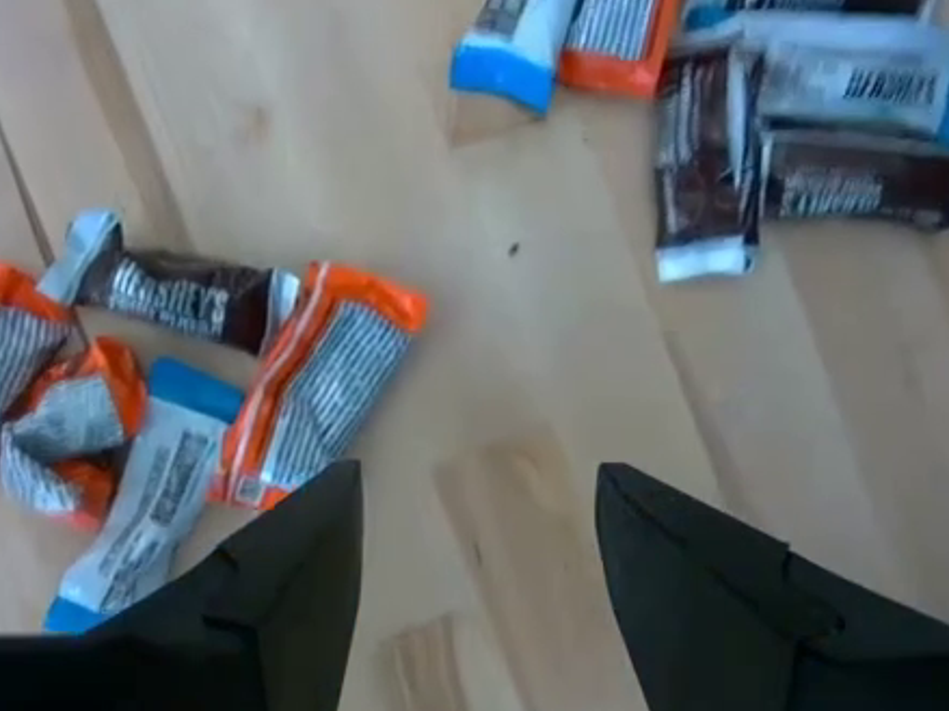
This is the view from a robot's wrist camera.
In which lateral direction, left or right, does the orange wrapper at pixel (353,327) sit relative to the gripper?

Left

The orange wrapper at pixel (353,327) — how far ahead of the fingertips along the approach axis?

~106 mm

